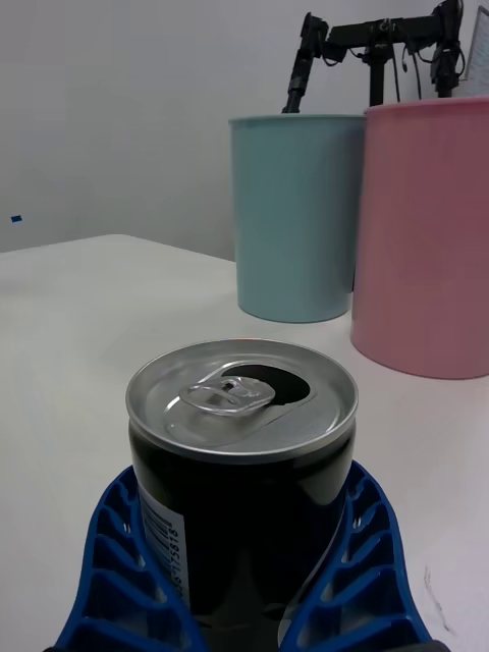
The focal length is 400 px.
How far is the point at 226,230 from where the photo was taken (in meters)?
2.019

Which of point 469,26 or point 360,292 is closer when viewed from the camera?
point 360,292

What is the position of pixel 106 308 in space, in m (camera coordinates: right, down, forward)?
(-0.177, -0.028, 0.529)

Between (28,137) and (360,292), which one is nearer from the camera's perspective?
(360,292)

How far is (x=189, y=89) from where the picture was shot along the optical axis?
1.651 metres

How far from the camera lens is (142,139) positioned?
5.115 feet

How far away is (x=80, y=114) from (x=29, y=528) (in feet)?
4.894

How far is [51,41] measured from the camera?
1.246 meters

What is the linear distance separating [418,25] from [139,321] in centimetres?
85.2

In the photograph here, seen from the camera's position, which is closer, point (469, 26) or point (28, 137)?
point (28, 137)

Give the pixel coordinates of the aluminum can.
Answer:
[242, 464]

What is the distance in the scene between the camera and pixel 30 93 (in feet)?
4.068

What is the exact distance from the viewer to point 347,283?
0.481 m

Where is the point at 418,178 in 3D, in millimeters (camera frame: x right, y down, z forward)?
(137, -116, 305)

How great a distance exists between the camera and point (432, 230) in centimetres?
31.3

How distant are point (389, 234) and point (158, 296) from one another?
338mm

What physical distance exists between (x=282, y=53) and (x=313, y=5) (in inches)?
13.23

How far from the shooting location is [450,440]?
0.284 m
